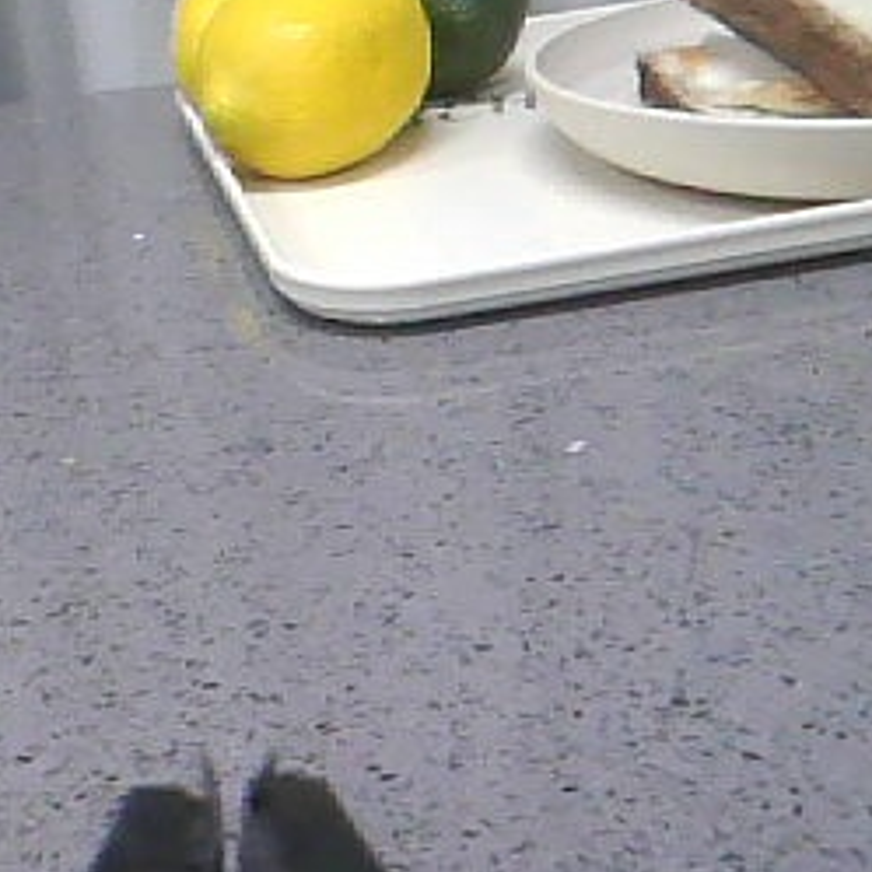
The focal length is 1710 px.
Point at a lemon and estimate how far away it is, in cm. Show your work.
Pixel: (320, 47)
Edges: (197, 68), (428, 68)
Size in pixels = 428 - 197 = 231 px
Physical size ≈ 7.1 cm
Depth = focal length × physical size / size in pixels = 1710 × 7.1 / 231 = 52.6 cm
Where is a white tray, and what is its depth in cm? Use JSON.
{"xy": [481, 211], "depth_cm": 49.0}
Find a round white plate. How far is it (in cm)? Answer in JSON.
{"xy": [849, 166], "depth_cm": 42.6}
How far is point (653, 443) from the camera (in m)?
0.339
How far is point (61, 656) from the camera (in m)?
0.293
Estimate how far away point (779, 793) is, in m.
0.238
